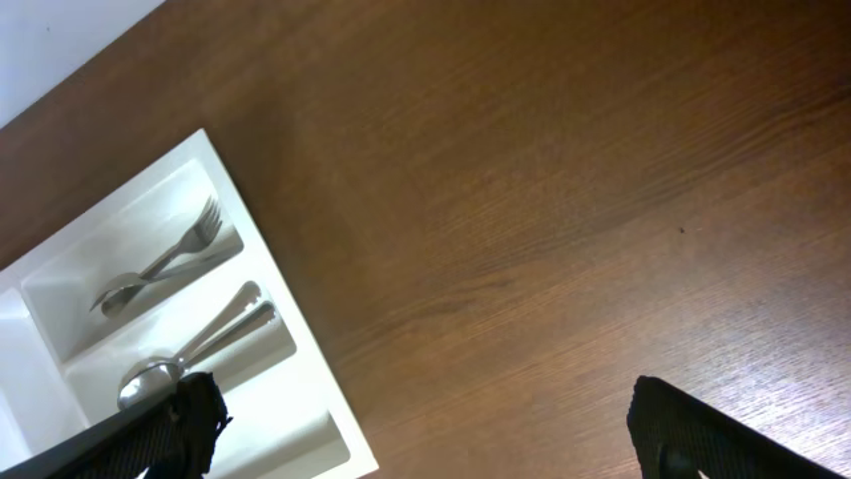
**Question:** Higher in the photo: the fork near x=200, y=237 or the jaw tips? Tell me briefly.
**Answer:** The fork near x=200, y=237 is higher in the photo.

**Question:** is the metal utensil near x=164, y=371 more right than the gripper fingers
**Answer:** no

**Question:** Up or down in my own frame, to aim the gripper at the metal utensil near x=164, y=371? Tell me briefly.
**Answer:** Move the gripper down.

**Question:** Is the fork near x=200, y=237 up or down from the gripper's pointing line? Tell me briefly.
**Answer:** Go down.

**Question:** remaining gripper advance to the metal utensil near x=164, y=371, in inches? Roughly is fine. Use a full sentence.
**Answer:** For the fingertips to be even with the metal utensil near x=164, y=371, the arm must advance 11 inches.

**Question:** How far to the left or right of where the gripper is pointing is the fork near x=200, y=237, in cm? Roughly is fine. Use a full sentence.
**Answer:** The arm's lateral step to align the jaws with the fork near x=200, y=237 is 23 centimeters left.

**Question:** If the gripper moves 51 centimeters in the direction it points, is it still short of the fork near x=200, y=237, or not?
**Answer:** no

